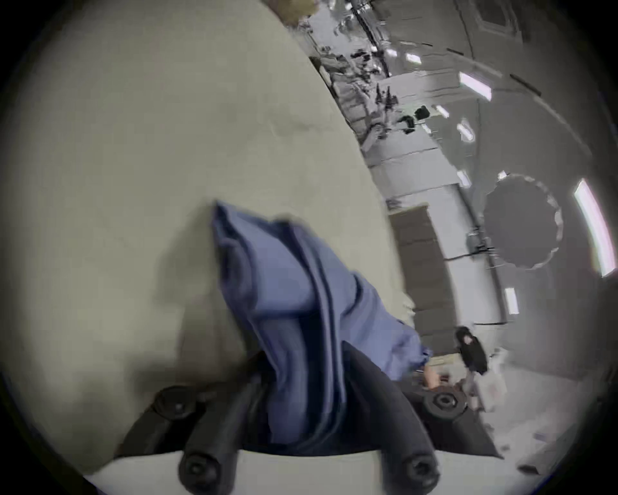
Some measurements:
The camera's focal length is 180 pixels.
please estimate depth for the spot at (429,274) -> It's 1067 mm away.
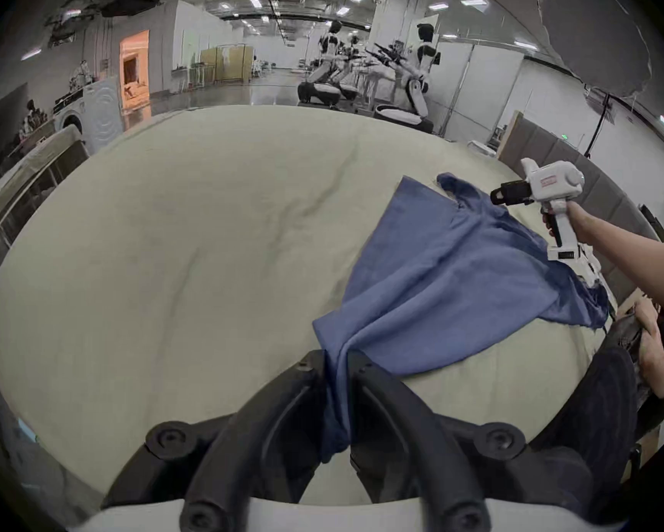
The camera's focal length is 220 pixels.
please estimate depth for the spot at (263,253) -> It's 226 mm away.
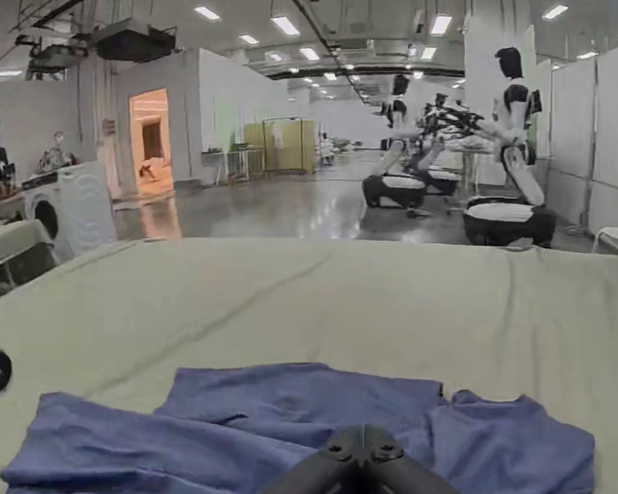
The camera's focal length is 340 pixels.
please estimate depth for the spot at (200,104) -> It's 6555 mm away.
